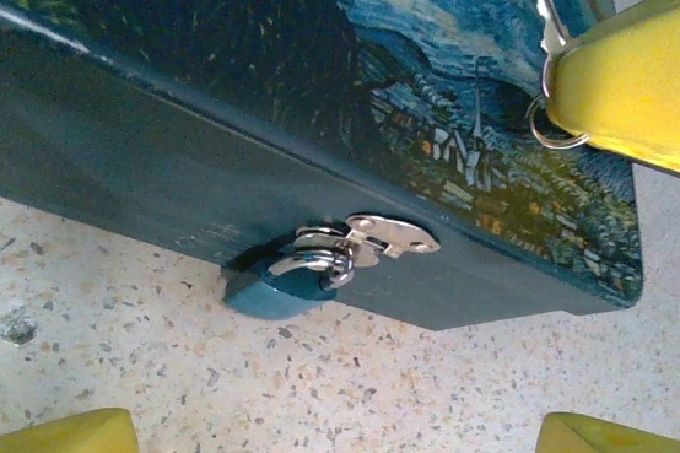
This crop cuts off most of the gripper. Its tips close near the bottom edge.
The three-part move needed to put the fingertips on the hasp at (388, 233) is 1.1 cm to the right, 3.2 cm up and 2.5 cm forward.
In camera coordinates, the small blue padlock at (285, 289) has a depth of 12.7 cm.
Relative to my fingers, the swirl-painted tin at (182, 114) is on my left.
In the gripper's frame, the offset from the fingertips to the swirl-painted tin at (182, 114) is 2.4 cm to the left, 6.0 cm up and 0.7 cm forward.
